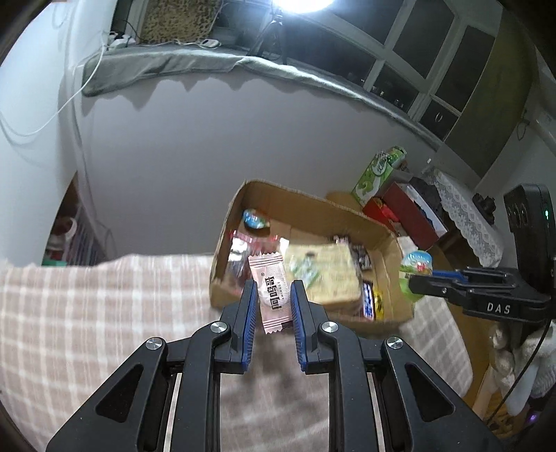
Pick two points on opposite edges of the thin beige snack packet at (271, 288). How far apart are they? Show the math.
Actual span: about 4.8 cm
Opposite edges: (264, 254), (281, 330)
Span in pixels = sqrt((281 - 264)^2 + (330 - 254)^2) = 78 px
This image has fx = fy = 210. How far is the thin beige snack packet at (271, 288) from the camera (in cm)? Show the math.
Distance = focal length * actual span / span in pixels = 210 * 4.8 / 78 = 12.9 cm
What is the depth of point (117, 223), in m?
0.646
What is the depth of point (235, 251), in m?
0.250
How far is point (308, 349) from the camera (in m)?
0.073
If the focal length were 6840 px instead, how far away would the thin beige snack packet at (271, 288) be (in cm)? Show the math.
Distance = focal length * actual span / span in pixels = 6840 * 4.8 / 78 = 420.9 cm
